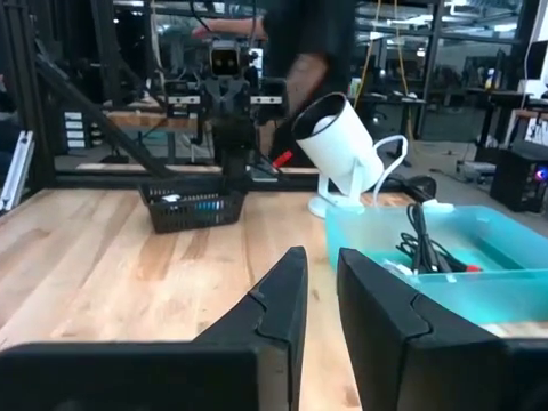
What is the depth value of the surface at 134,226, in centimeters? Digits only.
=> 57.8
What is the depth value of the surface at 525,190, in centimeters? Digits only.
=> 306.3
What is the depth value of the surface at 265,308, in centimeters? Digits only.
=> 6.9
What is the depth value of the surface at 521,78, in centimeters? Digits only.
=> 355.1
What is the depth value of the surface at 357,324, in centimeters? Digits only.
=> 8.4
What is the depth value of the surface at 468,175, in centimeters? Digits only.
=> 392.1
